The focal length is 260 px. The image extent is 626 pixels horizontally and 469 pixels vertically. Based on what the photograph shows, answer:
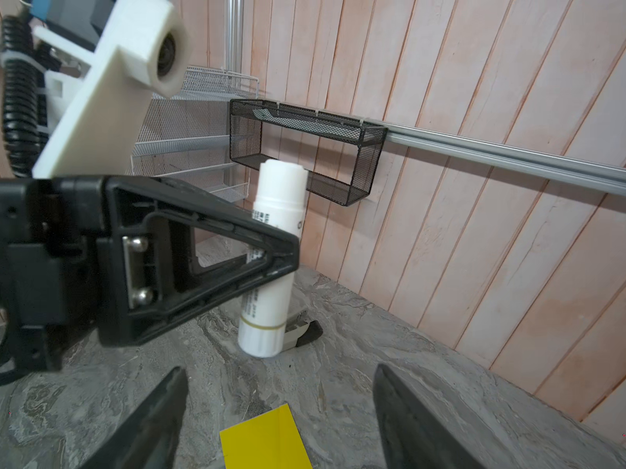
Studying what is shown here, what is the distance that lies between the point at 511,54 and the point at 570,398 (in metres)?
0.564

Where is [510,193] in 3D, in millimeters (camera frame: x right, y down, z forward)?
(336, -67, 503)

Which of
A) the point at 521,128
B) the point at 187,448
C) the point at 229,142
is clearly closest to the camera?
the point at 187,448

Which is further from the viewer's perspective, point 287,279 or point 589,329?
point 589,329

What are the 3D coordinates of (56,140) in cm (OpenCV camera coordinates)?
(-10.3, -3.5, 9.1)

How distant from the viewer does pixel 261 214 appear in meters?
0.121

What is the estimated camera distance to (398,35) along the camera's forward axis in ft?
1.699

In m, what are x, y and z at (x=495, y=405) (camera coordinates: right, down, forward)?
(0.316, 0.283, 0.515)

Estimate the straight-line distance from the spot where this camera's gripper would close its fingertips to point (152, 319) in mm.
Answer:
59

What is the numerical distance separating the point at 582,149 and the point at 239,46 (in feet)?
2.419

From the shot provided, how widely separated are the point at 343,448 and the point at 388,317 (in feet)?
0.999

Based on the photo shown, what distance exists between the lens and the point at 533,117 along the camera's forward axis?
462mm

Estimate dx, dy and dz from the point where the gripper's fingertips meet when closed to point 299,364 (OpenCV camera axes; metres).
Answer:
(-0.014, 0.178, 0.399)

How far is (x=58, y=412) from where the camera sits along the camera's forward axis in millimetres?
336

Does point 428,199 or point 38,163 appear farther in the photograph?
point 428,199

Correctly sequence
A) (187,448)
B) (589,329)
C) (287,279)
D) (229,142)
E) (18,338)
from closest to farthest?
1. (18,338)
2. (287,279)
3. (187,448)
4. (589,329)
5. (229,142)

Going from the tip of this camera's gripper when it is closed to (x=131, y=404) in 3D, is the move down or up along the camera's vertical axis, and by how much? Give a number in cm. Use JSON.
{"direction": "down", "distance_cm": 19.5}

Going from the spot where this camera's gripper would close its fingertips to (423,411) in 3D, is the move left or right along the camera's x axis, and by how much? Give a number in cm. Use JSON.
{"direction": "right", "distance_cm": 4.3}

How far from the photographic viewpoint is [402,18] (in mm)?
508

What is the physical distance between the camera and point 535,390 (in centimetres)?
56.3

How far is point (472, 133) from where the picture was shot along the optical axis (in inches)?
19.89

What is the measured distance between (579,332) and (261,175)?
0.632 m

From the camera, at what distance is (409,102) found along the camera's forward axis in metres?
0.539

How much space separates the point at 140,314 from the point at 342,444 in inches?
16.25

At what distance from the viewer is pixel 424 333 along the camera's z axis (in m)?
0.627

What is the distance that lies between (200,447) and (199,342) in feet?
0.551
